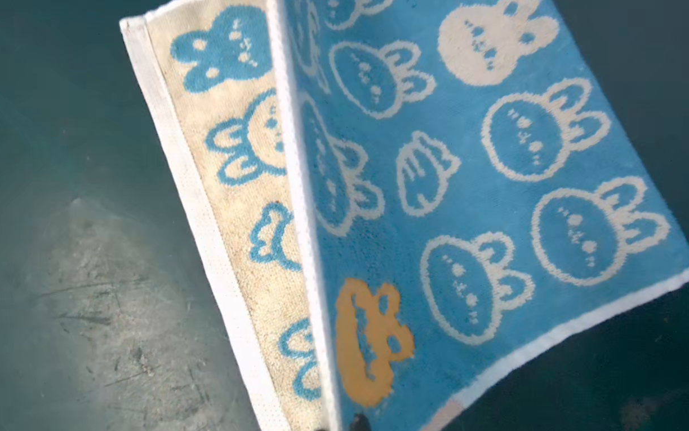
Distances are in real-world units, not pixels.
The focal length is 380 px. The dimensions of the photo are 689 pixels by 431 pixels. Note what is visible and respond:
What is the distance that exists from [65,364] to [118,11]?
0.20 meters

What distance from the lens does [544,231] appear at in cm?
21.1

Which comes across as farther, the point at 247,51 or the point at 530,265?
the point at 247,51

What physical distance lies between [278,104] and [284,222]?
6.7 centimetres

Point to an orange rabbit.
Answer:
[370, 341]

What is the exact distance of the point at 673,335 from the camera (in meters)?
0.21

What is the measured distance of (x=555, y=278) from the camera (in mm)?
207

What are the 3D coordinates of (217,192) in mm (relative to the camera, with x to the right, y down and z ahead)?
(-73, -12, 214)

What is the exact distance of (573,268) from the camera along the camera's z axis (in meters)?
0.21

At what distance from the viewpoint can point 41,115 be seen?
217mm

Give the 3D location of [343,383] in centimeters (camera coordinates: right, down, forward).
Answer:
(0.0, 3.9, 9.3)

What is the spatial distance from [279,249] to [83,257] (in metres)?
0.11

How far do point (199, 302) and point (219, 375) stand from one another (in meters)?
0.04

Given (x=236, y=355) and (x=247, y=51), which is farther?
(x=247, y=51)

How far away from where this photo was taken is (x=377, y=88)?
0.22m

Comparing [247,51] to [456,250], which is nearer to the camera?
[456,250]

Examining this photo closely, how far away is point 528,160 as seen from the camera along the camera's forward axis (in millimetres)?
221

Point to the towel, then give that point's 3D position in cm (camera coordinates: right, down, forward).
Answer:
(482, 153), at (7.7, -3.2, 22.0)

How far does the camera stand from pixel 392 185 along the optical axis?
0.20m
